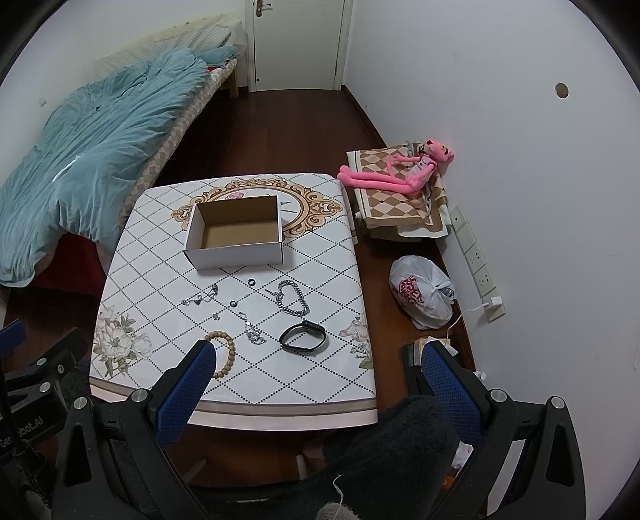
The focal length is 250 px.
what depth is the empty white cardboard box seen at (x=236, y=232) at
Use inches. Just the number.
19.6
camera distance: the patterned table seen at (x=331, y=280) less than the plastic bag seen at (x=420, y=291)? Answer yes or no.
Yes.
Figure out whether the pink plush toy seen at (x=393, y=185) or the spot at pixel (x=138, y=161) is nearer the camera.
spot at pixel (x=138, y=161)
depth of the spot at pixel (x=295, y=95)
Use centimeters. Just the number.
192.6
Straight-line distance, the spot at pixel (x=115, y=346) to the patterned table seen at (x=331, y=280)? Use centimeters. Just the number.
46.4
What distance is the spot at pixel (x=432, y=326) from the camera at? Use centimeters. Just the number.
84.4
